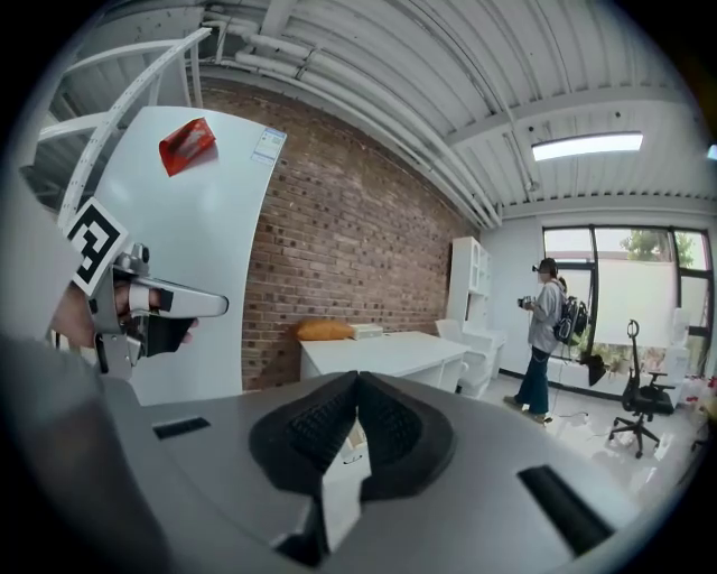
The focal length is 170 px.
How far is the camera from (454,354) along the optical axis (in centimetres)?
99.6

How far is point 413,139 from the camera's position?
1203mm

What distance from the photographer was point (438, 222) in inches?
74.30

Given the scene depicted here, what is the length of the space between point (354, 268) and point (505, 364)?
115.82 inches

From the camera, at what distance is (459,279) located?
1861 millimetres

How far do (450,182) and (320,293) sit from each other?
2123 mm

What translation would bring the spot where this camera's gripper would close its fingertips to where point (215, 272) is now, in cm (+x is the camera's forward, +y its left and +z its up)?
(22.3, 34.1, 9.0)

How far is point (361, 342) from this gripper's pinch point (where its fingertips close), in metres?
1.023

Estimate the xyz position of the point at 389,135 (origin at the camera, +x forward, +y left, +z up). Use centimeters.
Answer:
(117.8, -25.1, 135.9)

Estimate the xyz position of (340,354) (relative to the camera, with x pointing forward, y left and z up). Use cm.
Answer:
(82.8, 10.7, -34.1)

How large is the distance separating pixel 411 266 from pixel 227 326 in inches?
61.17

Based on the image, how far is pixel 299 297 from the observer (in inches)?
41.03

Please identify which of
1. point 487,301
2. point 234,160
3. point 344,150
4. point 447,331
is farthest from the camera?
point 487,301

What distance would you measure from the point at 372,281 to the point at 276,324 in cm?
78.5

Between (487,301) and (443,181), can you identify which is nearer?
(443,181)

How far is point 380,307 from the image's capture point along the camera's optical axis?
4.680 feet

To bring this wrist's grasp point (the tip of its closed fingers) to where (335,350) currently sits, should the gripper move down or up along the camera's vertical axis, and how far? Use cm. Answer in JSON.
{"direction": "down", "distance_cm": 28.5}

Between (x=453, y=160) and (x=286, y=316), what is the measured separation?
2.077m

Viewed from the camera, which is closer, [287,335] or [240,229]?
[240,229]

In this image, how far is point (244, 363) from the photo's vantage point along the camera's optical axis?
85.6cm

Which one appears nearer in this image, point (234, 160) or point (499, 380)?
point (234, 160)

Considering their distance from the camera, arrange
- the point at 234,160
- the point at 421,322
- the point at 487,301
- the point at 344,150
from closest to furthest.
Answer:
the point at 234,160 < the point at 344,150 < the point at 421,322 < the point at 487,301

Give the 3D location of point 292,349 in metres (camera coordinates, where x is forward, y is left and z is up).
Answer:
(1.026, 0.446, -0.399)

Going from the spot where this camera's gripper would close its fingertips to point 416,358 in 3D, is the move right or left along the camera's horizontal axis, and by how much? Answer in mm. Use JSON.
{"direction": "right", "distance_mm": 321}

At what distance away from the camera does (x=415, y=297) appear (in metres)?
1.682

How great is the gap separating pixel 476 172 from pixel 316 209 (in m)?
2.303

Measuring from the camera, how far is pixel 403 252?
155.1cm
